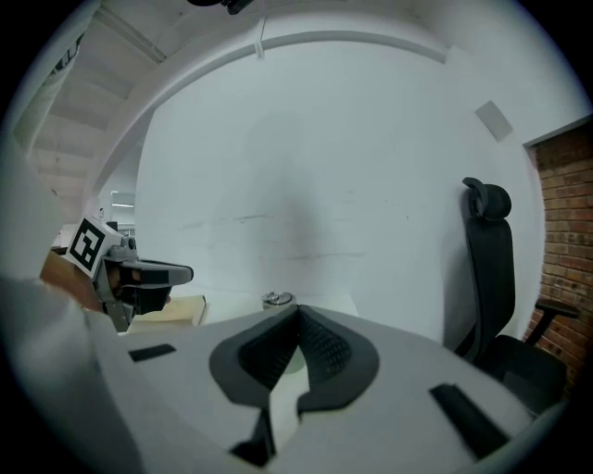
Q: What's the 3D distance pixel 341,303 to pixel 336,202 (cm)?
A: 33.0
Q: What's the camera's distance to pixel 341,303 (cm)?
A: 41.4
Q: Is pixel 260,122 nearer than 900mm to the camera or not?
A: yep
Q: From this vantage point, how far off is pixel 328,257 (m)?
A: 0.462
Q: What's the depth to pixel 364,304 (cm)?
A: 44.9
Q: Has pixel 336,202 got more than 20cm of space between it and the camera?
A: yep
